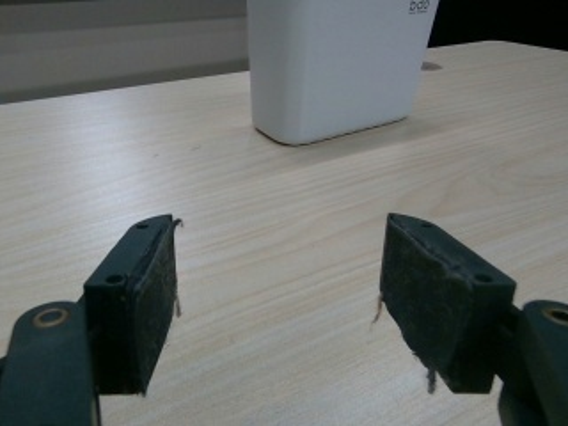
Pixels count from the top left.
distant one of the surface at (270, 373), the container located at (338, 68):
the container located at (338, 68)
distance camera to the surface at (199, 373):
13.8 cm
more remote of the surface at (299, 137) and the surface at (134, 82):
the surface at (134, 82)
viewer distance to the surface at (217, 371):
13.9 cm
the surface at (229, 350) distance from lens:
14.7 cm
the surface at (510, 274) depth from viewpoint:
19.3 cm
